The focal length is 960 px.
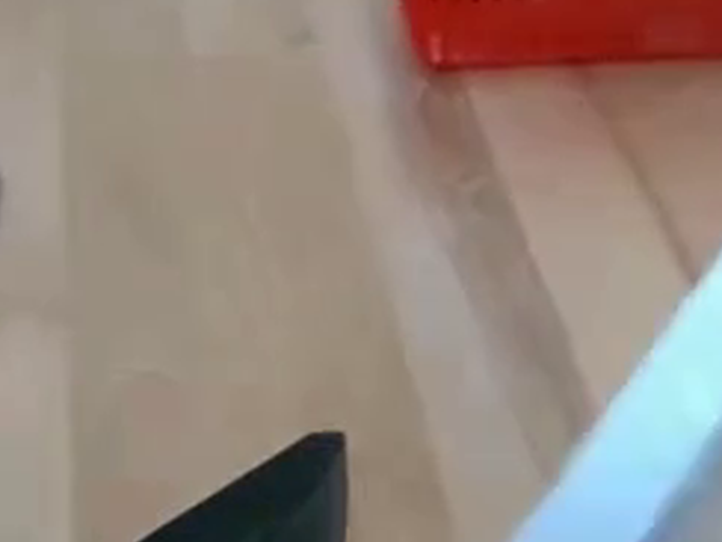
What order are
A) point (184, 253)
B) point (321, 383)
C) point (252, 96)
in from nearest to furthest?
1. point (321, 383)
2. point (184, 253)
3. point (252, 96)

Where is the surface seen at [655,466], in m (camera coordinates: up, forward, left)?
(-0.027, 0.128, -0.040)

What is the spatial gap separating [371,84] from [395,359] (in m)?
0.120

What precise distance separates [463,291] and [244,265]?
0.068m

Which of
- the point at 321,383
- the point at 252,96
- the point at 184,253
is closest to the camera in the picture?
the point at 321,383

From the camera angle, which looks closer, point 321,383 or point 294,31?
point 321,383

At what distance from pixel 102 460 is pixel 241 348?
4.9 cm

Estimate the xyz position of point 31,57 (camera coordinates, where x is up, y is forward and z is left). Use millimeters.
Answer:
(79, 377, 121)

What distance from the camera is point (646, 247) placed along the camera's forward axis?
29.5 cm

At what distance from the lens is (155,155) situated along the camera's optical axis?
0.339 meters

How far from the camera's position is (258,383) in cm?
27.5

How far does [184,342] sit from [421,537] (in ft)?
0.303

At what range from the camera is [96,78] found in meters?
0.367

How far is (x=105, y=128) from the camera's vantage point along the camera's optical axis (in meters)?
0.350

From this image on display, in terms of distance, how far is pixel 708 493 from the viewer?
5.50 inches

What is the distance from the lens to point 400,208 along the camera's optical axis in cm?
31.3

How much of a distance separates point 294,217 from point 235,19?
0.108m

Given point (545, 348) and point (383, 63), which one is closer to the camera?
point (545, 348)

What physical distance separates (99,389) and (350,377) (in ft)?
0.231

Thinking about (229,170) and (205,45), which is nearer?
(229,170)

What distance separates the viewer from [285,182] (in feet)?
1.068

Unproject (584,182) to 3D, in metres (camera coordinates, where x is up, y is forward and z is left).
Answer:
(0.029, 0.315, -0.074)

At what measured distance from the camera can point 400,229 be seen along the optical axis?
1.009 ft
